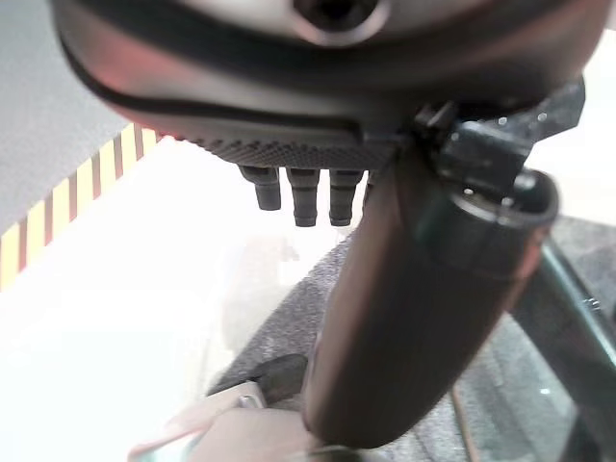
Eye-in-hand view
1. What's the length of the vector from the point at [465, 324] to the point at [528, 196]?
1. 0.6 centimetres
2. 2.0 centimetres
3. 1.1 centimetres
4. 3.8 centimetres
4
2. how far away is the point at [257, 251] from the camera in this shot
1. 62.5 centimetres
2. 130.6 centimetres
1
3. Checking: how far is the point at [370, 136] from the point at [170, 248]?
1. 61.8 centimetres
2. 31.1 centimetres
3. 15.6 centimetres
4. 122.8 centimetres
1
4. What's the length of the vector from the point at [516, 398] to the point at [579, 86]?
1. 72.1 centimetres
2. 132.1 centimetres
1
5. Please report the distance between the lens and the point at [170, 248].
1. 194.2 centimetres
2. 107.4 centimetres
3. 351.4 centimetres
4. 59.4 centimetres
4
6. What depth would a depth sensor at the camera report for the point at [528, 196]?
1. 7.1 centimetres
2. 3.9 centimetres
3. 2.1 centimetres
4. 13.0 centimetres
1
